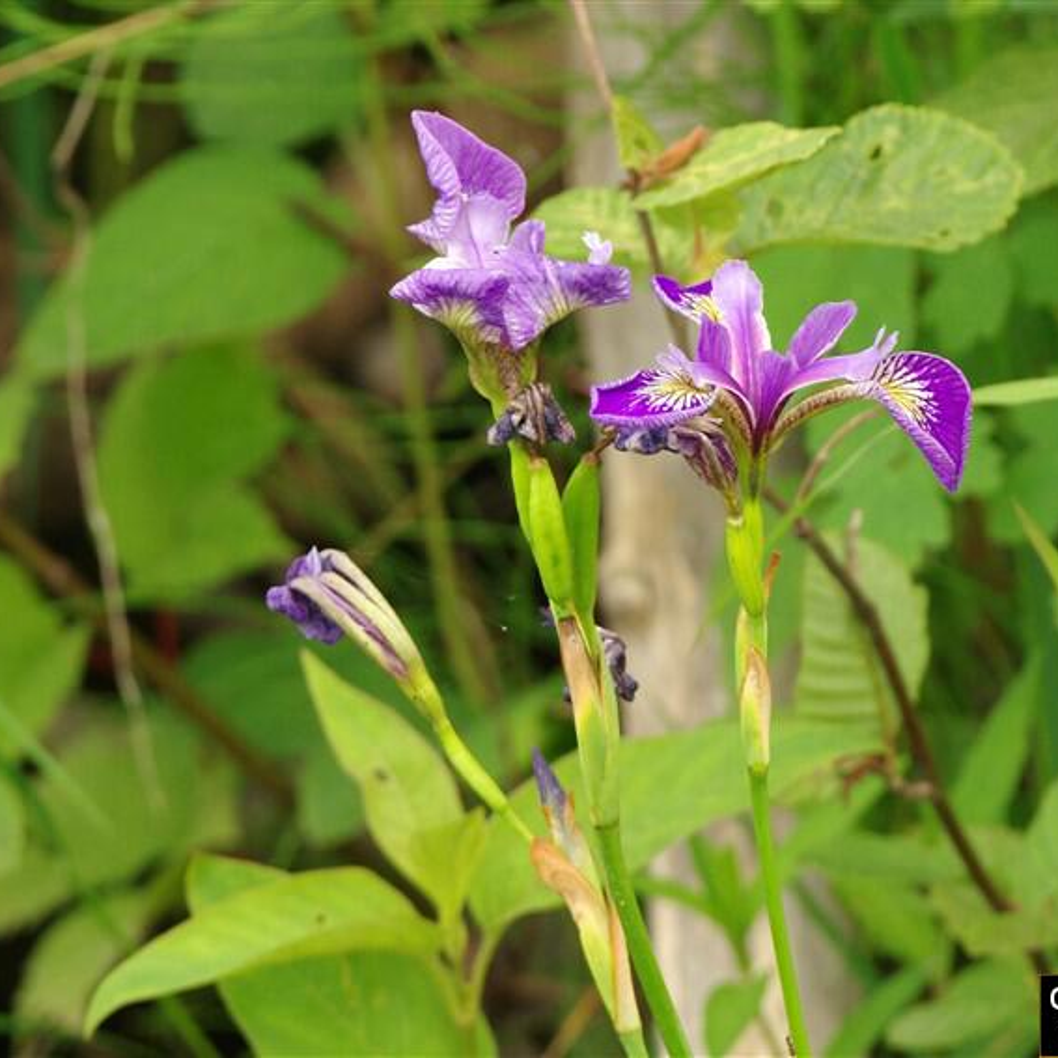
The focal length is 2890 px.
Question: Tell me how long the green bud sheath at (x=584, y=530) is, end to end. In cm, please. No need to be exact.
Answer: 3 centimeters

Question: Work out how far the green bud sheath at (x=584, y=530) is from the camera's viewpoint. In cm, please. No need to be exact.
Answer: 56 centimeters

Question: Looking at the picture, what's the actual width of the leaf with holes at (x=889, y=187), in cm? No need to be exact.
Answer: 3 centimeters

